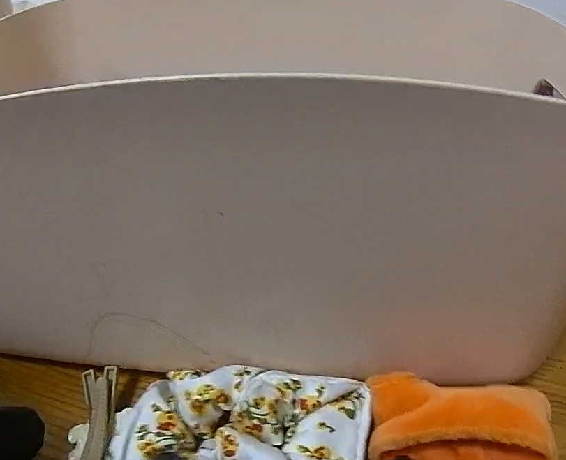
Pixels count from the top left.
**whether pixel <304, 135> is farther from the viewer than pixel <205, 313>
(Y/N)**
N

**Tell me the distance from the viewpoint to pixel <463, 396>.**
roughly 145 mm

**what is distance of pixel <103, 9> to the camera**
roughly 290 mm

**how far is pixel <433, 444> from pixel <103, 9> in real life**
roughly 296 mm

